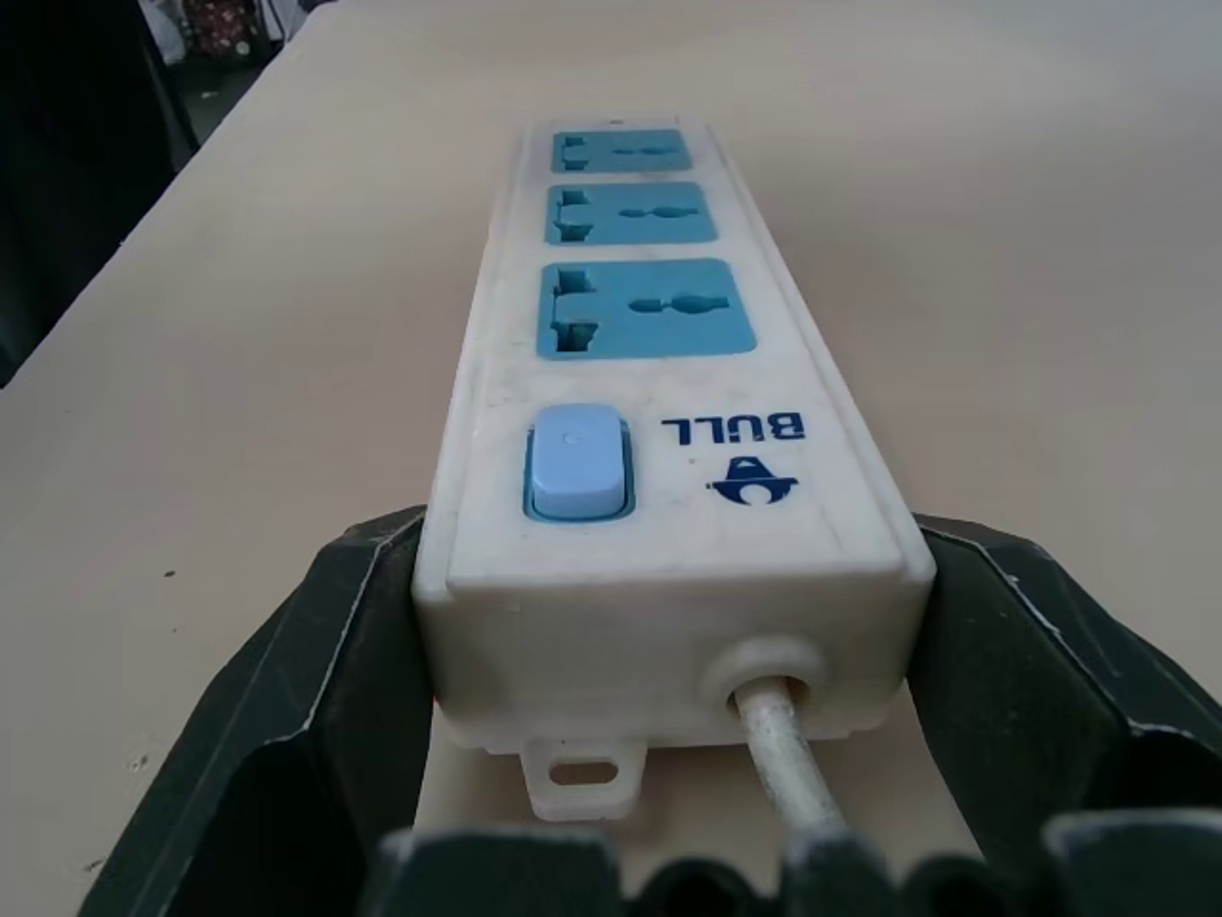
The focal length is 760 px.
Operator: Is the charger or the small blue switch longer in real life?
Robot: the charger
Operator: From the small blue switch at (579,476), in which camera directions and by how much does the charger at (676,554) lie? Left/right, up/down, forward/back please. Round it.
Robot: right: 1 cm, down: 1 cm and back: 1 cm
